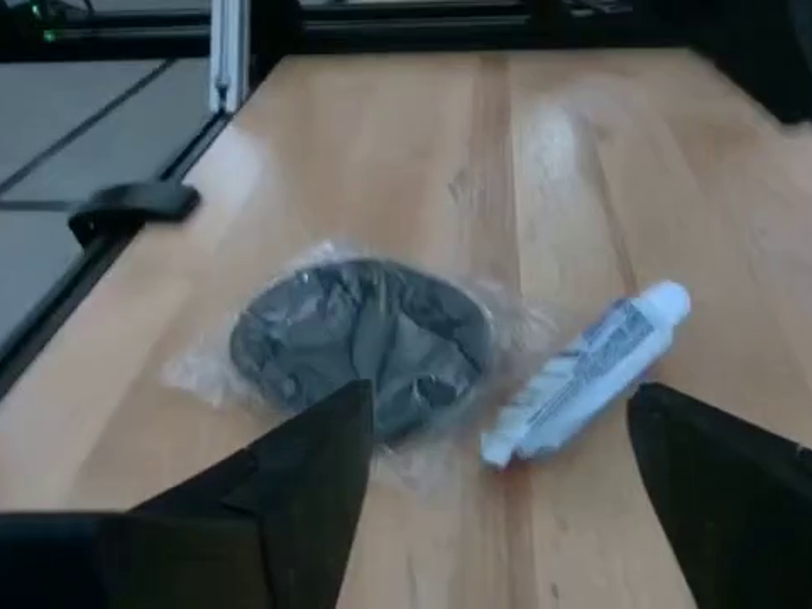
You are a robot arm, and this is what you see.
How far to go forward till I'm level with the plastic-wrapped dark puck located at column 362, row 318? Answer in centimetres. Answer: About 8.4 centimetres.
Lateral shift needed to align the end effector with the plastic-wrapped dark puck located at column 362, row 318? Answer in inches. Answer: 1.6 inches left.
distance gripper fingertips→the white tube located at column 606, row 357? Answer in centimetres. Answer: About 7.1 centimetres.
